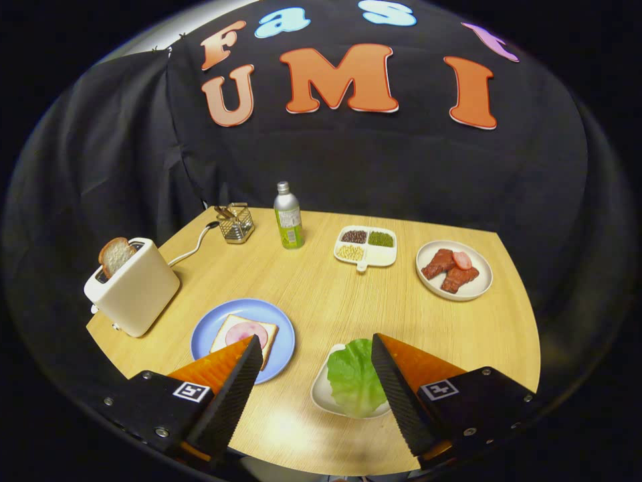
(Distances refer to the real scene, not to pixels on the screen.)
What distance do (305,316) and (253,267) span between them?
223mm

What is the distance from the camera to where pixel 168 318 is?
0.40 m

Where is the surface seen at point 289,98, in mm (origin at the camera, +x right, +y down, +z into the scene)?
(-105, -555, 588)

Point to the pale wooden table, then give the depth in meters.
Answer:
[352, 295], 0.444 meters

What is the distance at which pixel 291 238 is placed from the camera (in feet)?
1.88

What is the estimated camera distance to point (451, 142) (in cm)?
50.9

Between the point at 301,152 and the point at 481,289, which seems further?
the point at 301,152

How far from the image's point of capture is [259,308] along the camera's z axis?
0.40 meters

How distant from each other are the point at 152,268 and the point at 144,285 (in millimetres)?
50

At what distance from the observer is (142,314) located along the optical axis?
33.7cm

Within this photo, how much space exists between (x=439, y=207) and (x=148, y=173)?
4.298ft

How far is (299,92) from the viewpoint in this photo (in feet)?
1.83

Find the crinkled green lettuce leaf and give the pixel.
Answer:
[354, 377]

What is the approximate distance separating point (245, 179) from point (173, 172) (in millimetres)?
441

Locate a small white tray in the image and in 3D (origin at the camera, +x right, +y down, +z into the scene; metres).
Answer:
(322,395), at (0.003, 0.268, 0.254)

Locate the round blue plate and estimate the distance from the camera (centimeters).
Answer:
(279,321), 37.7 centimeters

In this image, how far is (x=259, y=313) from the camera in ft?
1.31

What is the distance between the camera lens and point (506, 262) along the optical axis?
18.13 inches

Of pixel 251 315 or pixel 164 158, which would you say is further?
pixel 164 158

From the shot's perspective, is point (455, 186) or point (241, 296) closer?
point (241, 296)

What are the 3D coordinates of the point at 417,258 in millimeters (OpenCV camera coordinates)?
(228, 46, 480)
